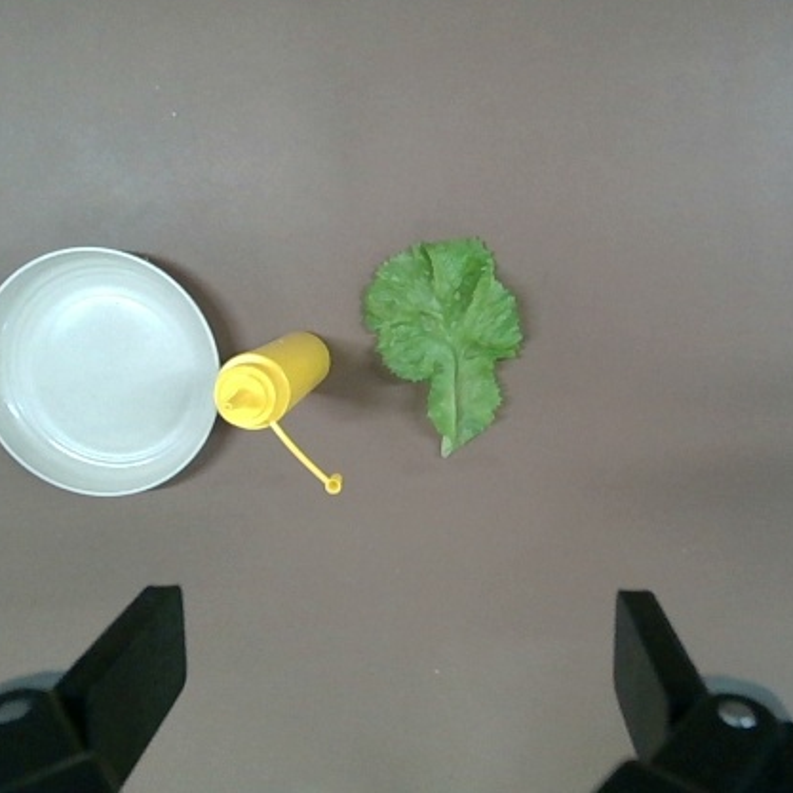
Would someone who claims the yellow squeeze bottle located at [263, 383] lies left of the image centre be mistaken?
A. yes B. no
B
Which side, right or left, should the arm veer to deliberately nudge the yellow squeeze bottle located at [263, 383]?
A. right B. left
B
